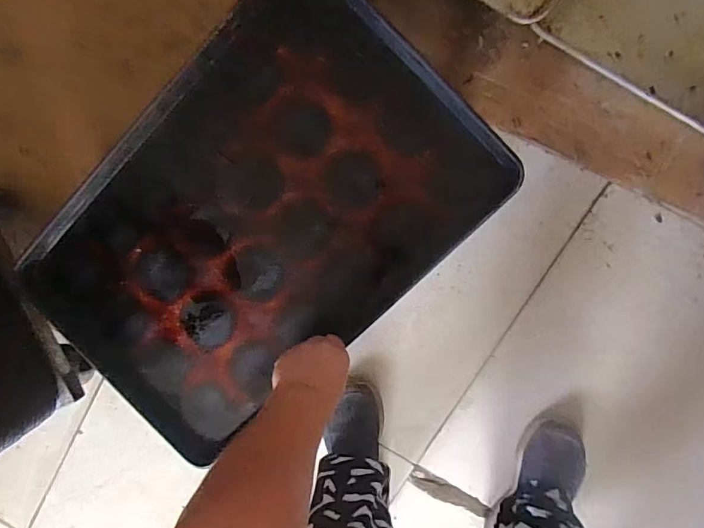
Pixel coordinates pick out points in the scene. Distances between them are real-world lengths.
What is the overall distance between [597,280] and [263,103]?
606mm

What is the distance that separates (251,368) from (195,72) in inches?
15.70

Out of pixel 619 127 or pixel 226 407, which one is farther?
pixel 619 127

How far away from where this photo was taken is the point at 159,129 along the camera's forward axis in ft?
1.953

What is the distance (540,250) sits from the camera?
79.9 centimetres

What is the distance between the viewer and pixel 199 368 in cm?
66.6

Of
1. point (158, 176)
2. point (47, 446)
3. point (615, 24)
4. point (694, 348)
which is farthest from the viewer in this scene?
point (47, 446)

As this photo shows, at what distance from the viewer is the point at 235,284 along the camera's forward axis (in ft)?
2.081

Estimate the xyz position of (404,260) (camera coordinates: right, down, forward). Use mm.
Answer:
(68, -5, 620)

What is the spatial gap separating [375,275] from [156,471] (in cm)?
61.2

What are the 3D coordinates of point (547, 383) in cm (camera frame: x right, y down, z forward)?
(33.0, 20.2, 81.6)

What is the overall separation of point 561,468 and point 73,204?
85.8 cm

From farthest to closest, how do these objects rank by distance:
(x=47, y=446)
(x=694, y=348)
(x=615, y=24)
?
(x=47, y=446) > (x=694, y=348) > (x=615, y=24)

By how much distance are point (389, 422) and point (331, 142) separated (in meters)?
0.523

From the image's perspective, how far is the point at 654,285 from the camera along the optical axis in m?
0.797

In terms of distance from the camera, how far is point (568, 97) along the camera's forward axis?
753 mm

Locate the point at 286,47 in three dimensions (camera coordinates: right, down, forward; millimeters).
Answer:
(-84, -274, 584)

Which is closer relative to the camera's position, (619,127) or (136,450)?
(619,127)

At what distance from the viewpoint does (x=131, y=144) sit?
0.597 metres

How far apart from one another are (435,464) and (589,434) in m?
0.265

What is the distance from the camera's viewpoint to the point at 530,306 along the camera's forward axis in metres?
0.808

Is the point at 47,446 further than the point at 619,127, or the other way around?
the point at 47,446

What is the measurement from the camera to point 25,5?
2.537 feet
